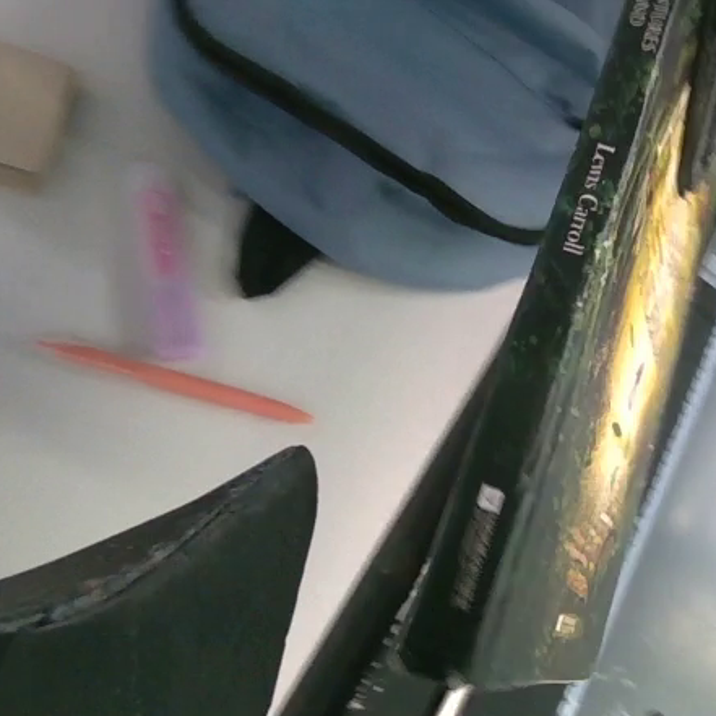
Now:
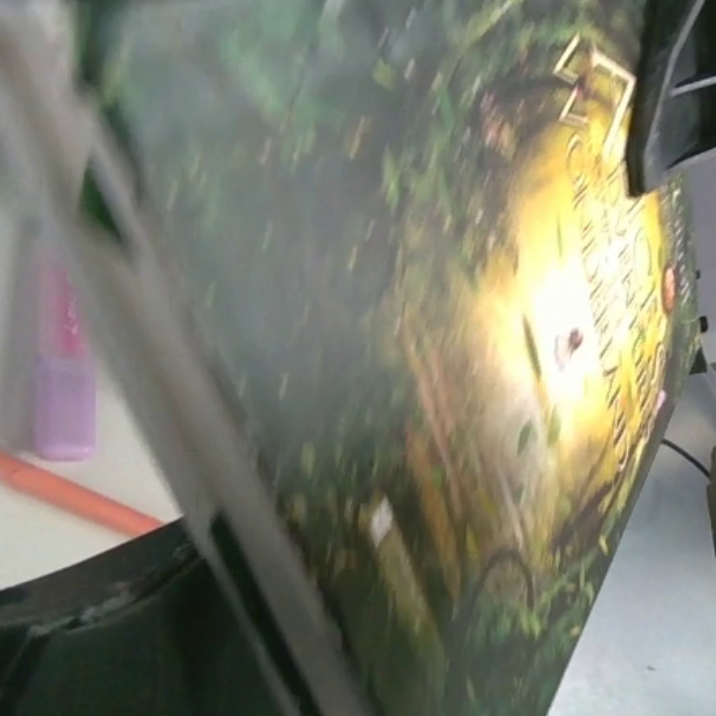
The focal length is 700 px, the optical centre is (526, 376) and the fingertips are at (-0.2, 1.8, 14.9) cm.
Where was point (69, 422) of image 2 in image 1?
[175, 329]
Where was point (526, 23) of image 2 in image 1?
out of view
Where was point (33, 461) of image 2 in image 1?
[156, 363]
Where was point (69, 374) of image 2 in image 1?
[167, 290]
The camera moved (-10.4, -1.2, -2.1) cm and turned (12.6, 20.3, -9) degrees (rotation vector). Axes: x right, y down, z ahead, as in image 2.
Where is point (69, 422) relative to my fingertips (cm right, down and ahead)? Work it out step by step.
Match in image 1: (175, 329)
Lens distortion: small
With the camera's turn undone = (175, 329) rotated by (-12.6, -20.3, 9) degrees = (-219, 399)
Disparity in x = -219 - 69 = -288 px
Pixels from centre = -219 - 526 = -745 px
Depth = (focal length * move right - pixels from centre * move ahead) / disparity = (700 * (-10.4) - (-745) * (-2.1)) / (-288) = (-7280 - 1564.5) / (-288) = -8844.5 / (-288) = 30.7 cm
Right of the camera: about -20.3 cm
Down from the camera: about 2.1 cm
From the fingertips = (right, down, depth) - fingertips = (-20.3, 2.1, 30.7) - (-0.2, 1.8, 14.9) = (-20.1, 0.3, 15.8) cm
Between the fingers? no
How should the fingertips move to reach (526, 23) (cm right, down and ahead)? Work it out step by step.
Match in image 1: out of view, so can't triangulate
Depth: about 13.2 cm
Right of the camera = (x - centre x) * depth / focal length = (526 - 526) * 13.2 / 700 = 0.0 cm
Down from the camera = (y - centre y) * depth / focal length = (23 - 376) * 13.2 / 700 = -6.7 cm
From the fingertips = (right, down, depth) - fingertips = (0.0, -6.7, 13.2) - (-0.2, 1.8, 14.9) = (0.2, -8.5, -1.7) cm
Between the fingers? no
